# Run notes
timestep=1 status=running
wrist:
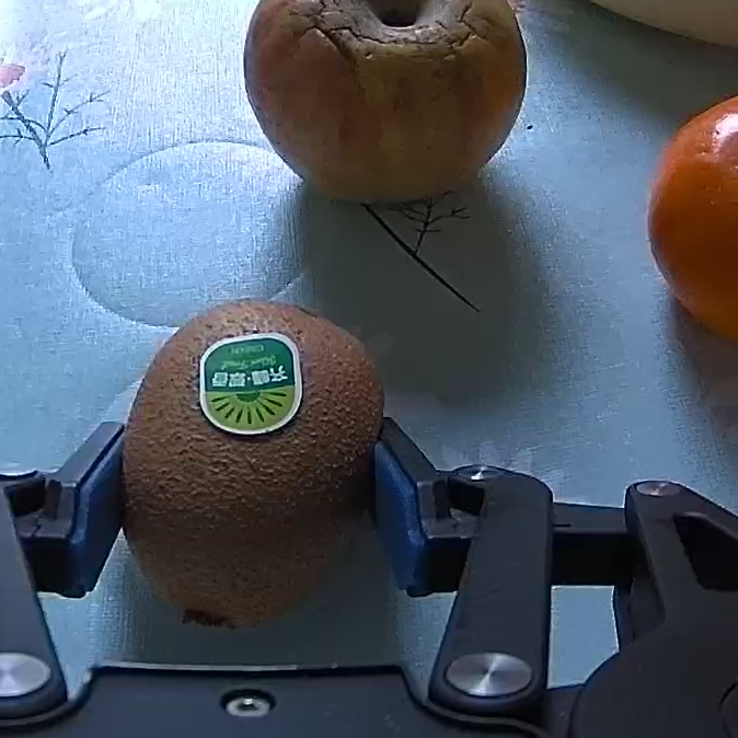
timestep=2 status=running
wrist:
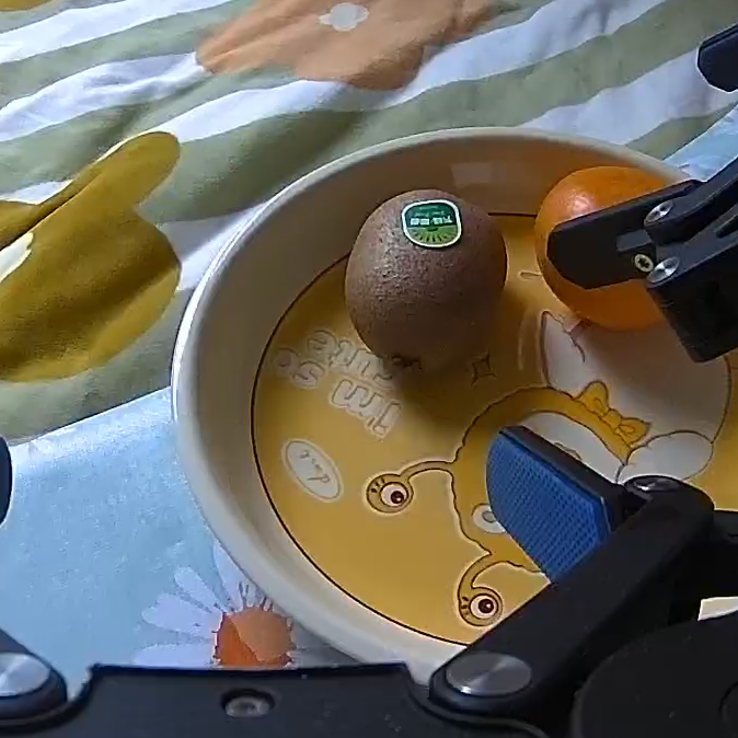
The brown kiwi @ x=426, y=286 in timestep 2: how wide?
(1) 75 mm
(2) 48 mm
(2) 48 mm
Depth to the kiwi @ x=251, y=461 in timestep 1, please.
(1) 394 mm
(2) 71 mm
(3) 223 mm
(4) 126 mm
(4) 126 mm
